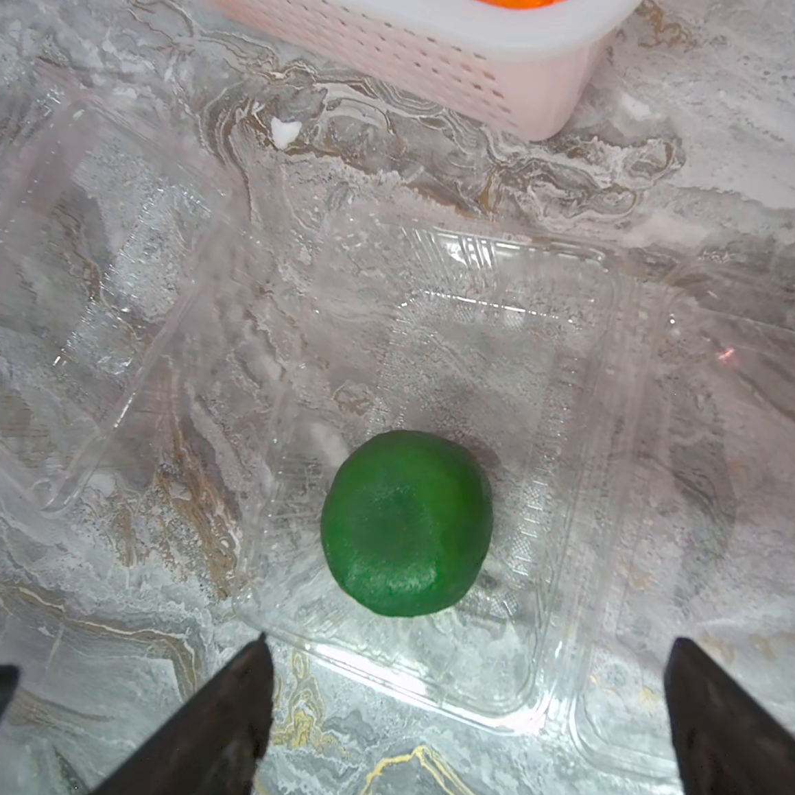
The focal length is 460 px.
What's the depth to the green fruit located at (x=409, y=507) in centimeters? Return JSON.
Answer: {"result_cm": 17.4}
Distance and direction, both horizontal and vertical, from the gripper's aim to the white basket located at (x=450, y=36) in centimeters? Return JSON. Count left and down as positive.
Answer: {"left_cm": 0.5, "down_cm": -11.9}
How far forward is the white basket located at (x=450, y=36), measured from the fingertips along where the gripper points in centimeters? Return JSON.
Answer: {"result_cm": 11.3}
